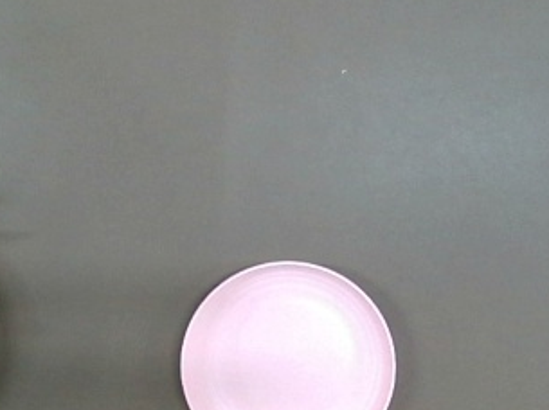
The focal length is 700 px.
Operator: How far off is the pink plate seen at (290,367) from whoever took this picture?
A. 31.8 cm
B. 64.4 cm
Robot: B
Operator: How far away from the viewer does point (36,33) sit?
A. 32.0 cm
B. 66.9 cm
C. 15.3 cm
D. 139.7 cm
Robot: B
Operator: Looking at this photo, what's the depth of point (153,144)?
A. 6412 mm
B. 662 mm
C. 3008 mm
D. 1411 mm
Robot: B
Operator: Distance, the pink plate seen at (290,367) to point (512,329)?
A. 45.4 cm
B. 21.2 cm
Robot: B
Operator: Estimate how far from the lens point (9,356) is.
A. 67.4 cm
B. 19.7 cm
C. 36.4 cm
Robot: A
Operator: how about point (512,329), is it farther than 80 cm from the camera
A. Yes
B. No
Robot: B
